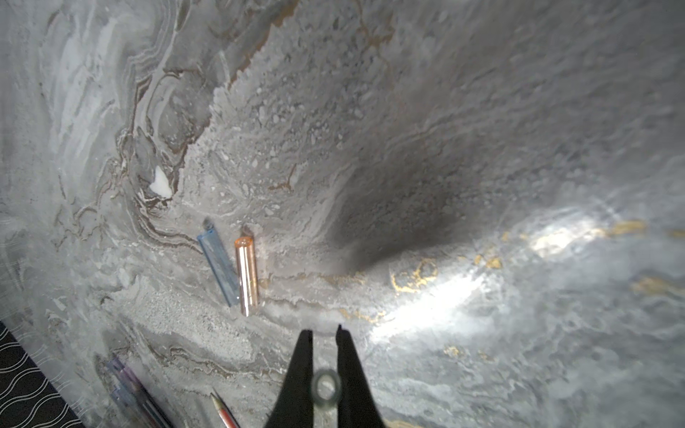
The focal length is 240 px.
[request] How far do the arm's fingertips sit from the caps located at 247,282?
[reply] 7.1 cm from the fingertips.
